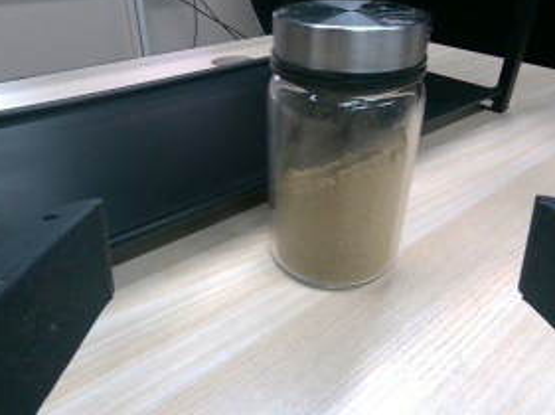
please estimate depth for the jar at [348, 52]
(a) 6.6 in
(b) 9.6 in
(a)
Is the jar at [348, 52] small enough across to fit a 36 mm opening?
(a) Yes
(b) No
(b)
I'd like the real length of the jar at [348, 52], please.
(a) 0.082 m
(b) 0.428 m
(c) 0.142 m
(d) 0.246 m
(c)
